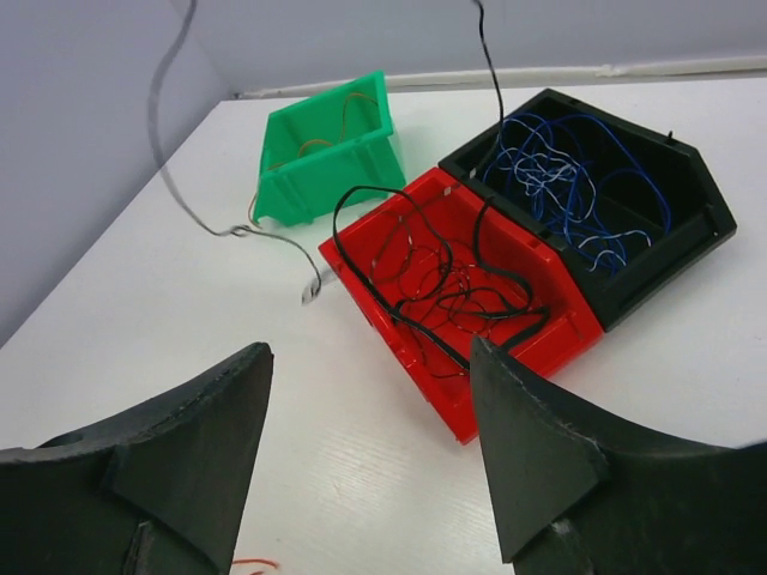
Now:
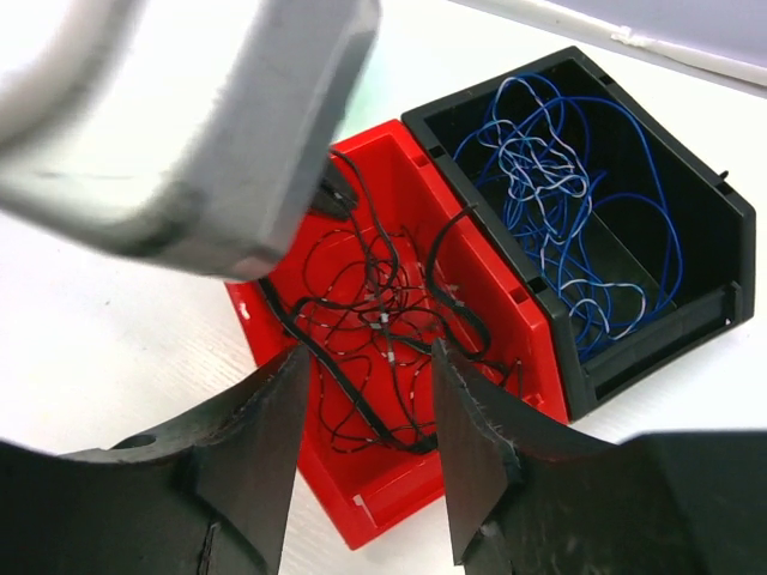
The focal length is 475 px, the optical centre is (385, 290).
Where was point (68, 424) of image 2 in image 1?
hidden
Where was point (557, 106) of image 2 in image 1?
[545, 128]
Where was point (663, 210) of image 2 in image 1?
[641, 172]
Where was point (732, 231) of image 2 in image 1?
[688, 168]
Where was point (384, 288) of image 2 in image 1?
[449, 277]
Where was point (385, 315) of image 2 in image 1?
[457, 299]
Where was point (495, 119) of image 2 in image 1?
[504, 149]
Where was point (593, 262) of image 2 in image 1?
[608, 226]
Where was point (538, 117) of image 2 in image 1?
[535, 140]
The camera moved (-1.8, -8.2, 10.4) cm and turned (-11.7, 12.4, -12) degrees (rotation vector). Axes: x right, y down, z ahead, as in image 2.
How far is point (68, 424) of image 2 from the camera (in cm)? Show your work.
Match in image 1: hidden, so can't triangulate
Depth by eye ~ 27.1 cm
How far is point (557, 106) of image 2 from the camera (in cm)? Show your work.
Match in image 1: (545, 128)
Lens distortion: small
With the camera's turn undone = (545, 128) rotated by (11.7, -12.4, 12) degrees = (487, 52)
Parallax in x = 487 - 557 = -70 px
Pixels from centre = 487 - 385 = 102 px
Depth = (focal length * move right - pixels from centre * move ahead) / parallax = (475 * (-1.8) - 102 * 10.4) / (-70) = (-855 - 1060.8) / (-70) = -1915.8 / (-70) = 27.4 cm
